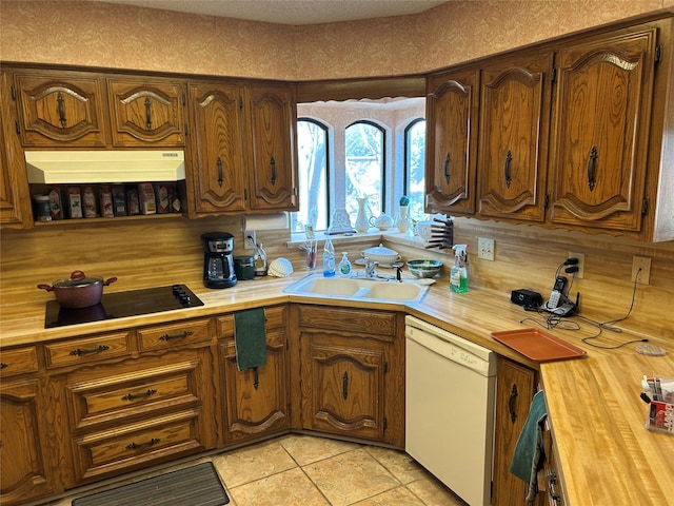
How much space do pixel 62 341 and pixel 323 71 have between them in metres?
1.99

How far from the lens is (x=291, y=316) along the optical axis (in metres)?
2.82

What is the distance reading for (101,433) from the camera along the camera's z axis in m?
2.46

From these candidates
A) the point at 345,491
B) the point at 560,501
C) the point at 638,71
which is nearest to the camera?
the point at 560,501

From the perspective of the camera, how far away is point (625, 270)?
2143 millimetres

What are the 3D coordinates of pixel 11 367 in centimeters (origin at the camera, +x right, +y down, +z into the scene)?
(-144, 50, 220)

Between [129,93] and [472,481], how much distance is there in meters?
2.50

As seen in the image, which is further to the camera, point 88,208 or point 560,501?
point 88,208

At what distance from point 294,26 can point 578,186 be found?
184 centimetres

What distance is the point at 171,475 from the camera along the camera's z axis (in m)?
2.60

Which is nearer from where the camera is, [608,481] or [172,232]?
[608,481]

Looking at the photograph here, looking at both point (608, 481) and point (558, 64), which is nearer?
point (608, 481)

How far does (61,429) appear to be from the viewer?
2.37m

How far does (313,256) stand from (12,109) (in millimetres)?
1847

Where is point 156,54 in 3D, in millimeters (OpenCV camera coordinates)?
(-937, -1030, 2588)

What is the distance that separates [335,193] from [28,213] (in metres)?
1.99

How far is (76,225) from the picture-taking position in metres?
2.81

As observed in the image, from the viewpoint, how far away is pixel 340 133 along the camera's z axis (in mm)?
3672

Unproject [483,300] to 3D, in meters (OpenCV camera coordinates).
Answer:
(0.77, 0.25, 2.62)

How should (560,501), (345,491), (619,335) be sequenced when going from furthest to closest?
(345,491) → (619,335) → (560,501)

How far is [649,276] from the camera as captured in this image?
2.05 meters

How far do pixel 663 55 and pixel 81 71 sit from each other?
250 cm

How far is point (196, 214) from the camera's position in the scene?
2826 mm
